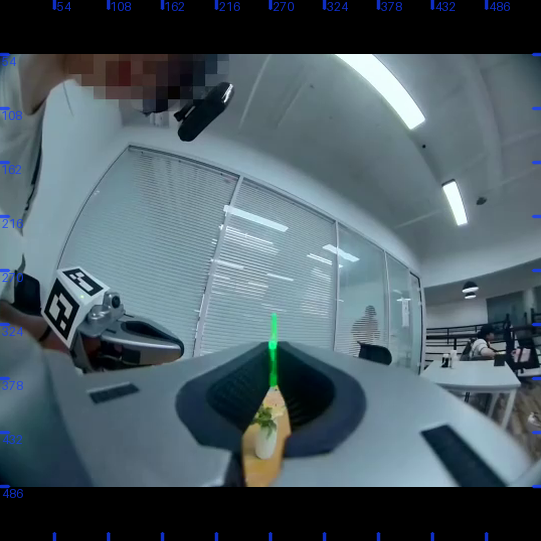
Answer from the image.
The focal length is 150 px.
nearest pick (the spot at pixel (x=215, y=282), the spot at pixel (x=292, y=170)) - The spot at pixel (x=215, y=282).
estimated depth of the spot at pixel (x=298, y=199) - 53.2 inches.
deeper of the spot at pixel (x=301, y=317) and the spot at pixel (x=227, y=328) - The spot at pixel (x=301, y=317).
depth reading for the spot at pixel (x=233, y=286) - 38.4 inches.
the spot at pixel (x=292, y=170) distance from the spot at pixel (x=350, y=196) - 37.8 inches.
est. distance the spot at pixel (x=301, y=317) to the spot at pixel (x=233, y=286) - 22.4 inches.
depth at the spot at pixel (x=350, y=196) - 72.4 inches.
